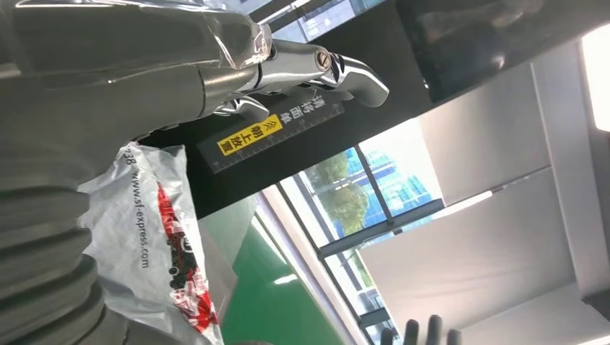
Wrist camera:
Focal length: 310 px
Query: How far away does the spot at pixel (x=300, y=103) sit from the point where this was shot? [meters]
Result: 0.370
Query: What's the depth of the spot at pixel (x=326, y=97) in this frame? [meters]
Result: 0.366
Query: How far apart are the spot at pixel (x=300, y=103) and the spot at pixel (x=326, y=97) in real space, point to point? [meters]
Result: 0.031
